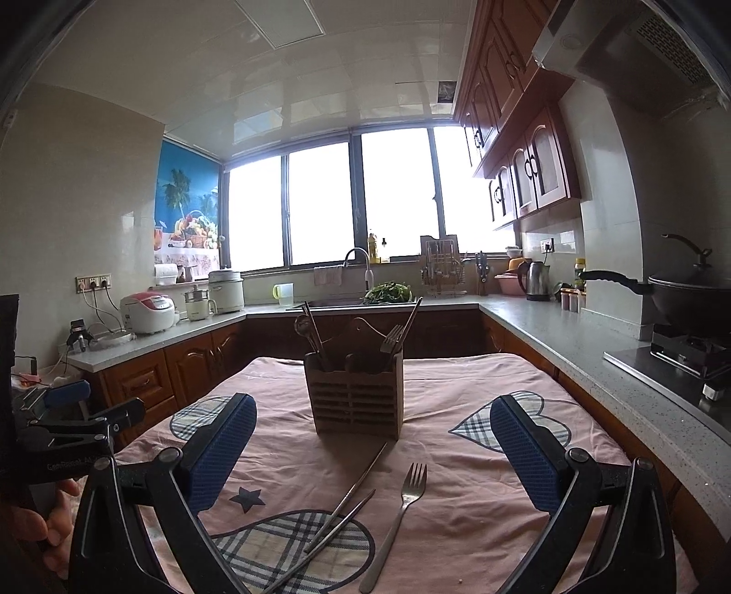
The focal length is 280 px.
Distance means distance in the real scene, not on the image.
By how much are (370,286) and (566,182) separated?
140.5 centimetres

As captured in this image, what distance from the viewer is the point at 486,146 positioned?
135.7 centimetres

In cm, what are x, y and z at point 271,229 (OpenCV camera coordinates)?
(-91.1, -76.5, 236.3)

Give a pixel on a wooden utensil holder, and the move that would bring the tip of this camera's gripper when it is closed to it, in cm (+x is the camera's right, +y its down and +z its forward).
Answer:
(355, 394), offset (-2.5, 8.5, 28.4)

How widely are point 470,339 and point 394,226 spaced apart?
1165mm

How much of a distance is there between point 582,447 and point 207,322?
1.720m

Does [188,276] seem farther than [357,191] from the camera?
No

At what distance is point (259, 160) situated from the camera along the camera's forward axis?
7.361 feet

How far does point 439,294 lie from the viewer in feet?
6.017

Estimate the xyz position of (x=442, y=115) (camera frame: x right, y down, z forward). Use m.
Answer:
(0.588, -1.650, 1.874)

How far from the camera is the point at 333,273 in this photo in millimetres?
2099

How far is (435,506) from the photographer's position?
0.833ft

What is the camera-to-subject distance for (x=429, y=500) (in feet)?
0.874

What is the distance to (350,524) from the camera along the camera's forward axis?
0.782 feet

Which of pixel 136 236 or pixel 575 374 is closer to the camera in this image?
pixel 575 374

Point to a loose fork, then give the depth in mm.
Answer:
(402, 511), 254 mm

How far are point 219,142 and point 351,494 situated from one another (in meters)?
2.702

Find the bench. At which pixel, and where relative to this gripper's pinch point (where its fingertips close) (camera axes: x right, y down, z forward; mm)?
(457, 503), offset (94, 175, 123)

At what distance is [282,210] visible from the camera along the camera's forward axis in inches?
90.76

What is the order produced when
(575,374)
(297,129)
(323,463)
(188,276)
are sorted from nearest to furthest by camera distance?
(323,463) → (575,374) → (188,276) → (297,129)
